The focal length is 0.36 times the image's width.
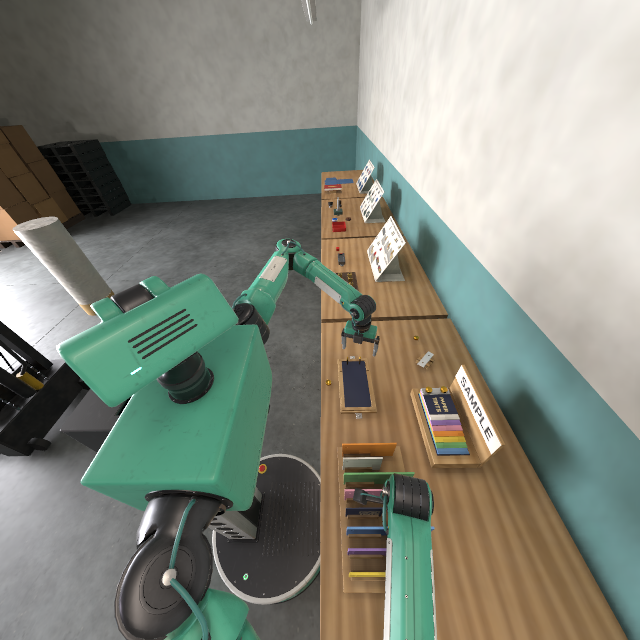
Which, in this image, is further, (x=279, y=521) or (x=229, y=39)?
(x=229, y=39)

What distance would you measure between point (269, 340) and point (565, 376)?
2.127m

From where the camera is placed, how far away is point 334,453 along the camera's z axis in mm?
900

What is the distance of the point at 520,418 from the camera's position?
89.9 cm

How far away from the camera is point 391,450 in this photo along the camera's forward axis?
0.842 metres

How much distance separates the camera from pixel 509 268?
3.039 ft

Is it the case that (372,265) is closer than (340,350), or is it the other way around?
(340,350)

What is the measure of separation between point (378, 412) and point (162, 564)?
80.9 centimetres

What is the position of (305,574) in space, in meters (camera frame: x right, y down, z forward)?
(-0.062, 1.087, 1.085)

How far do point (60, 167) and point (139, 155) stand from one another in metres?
1.478

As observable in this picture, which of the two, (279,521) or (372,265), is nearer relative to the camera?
(279,521)

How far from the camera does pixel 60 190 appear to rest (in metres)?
4.898

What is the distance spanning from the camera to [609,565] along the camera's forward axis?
2.035ft

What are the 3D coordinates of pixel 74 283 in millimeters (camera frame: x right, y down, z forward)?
(-2553, -380, 2642)

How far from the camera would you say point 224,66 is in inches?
174.34

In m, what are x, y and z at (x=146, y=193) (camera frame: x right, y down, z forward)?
(-3.985, -2.905, 5.836)

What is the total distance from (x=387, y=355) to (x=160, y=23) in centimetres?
642.2

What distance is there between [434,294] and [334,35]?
5258 mm

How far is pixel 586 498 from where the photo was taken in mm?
671

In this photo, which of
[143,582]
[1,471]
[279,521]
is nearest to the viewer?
[143,582]

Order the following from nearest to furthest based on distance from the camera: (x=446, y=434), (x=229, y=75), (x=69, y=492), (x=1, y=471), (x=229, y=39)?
1. (x=446, y=434)
2. (x=69, y=492)
3. (x=1, y=471)
4. (x=229, y=39)
5. (x=229, y=75)

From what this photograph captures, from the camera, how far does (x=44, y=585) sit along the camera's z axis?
51.11 inches

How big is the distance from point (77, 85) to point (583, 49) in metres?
7.350
